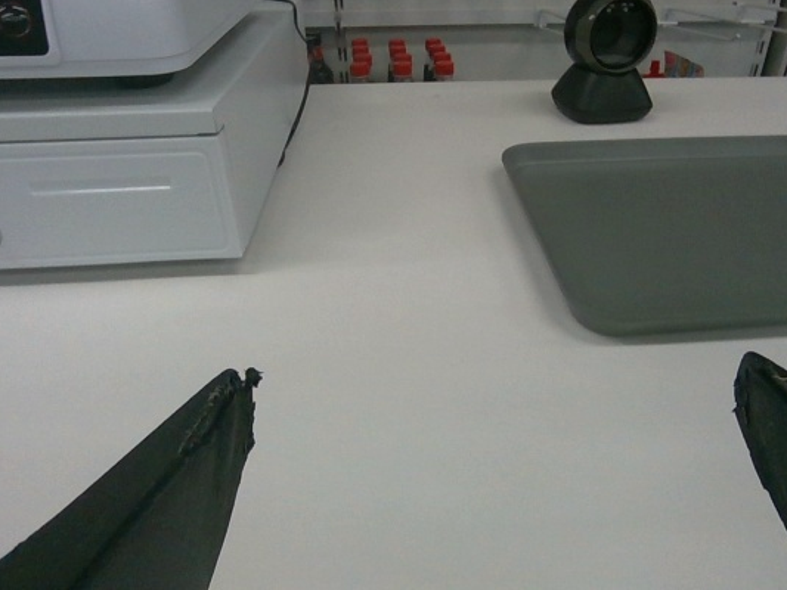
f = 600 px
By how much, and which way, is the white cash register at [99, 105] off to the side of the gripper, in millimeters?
Left: 193 millimeters
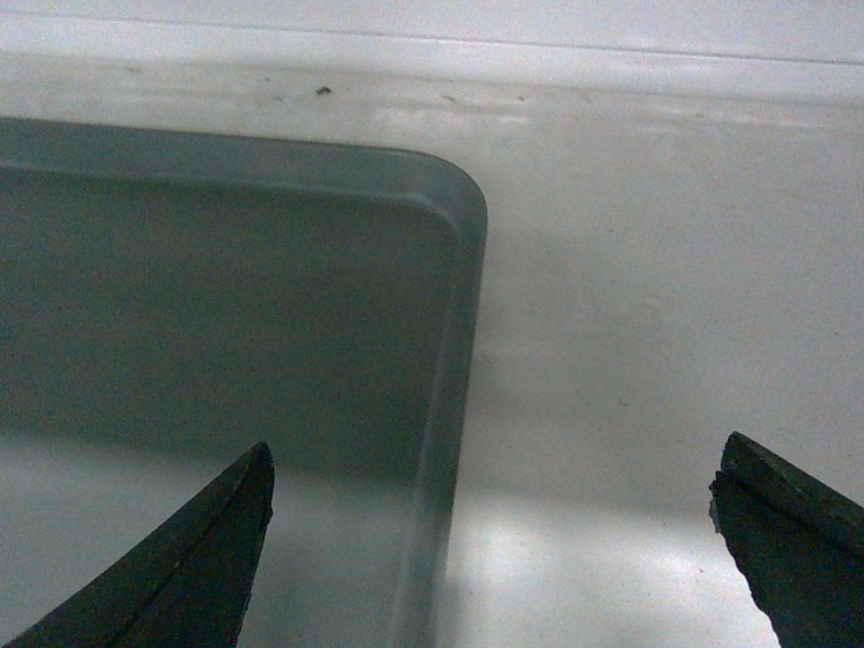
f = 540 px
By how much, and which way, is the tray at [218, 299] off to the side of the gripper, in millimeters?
Left: 83 millimeters
